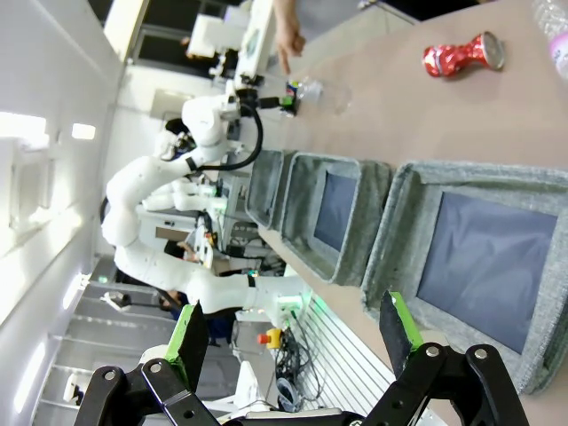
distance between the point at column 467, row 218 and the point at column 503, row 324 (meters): 0.14
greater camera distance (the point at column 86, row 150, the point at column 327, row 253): point at column 86, row 150
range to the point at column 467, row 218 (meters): 0.38
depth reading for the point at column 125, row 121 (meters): 5.35
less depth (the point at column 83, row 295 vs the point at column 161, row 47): point at column 83, row 295
